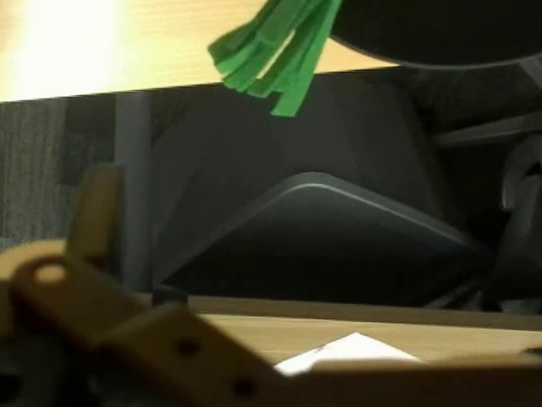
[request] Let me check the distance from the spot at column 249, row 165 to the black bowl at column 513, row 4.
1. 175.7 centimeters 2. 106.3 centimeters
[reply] 2. 106.3 centimeters
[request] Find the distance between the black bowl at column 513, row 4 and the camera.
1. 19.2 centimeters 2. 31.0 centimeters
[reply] 2. 31.0 centimeters
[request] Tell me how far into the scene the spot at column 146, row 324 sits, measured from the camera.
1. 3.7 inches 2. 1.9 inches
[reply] 1. 3.7 inches
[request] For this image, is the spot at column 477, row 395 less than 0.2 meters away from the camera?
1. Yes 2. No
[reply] 1. Yes
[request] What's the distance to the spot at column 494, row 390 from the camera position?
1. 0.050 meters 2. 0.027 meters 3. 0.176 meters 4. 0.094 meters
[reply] 4. 0.094 meters
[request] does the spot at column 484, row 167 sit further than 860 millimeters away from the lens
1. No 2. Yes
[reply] 2. Yes
